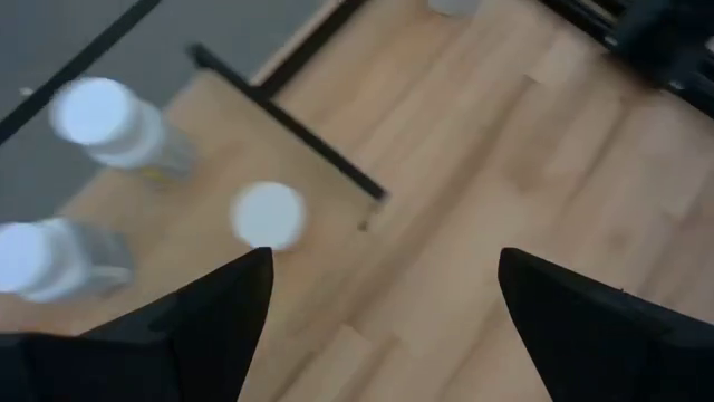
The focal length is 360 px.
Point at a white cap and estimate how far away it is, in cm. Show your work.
Position in the image: (269, 206)
Endpoints: (231, 216), (305, 216)
Apparent size = 305 − 231 = 74 px
Physical size ≈ 4.7 cm
Distance from the camera = focal length × physical size / apparent size = 360 × 4.7 / 74 = 22.9 cm
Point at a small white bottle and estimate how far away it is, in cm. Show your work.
Position in the image: (65, 258)
Endpoints: (59, 218), (68, 299)
Apparent size = √((68 − 59)² + (299 − 218)²) = 81 px
Physical size ≈ 5.2 cm
Distance from the camera = focal length × physical size / apparent size = 360 × 5.2 / 81 = 23.1 cm
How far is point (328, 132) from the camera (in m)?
0.473
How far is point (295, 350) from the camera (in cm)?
41.6
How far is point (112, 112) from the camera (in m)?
0.213
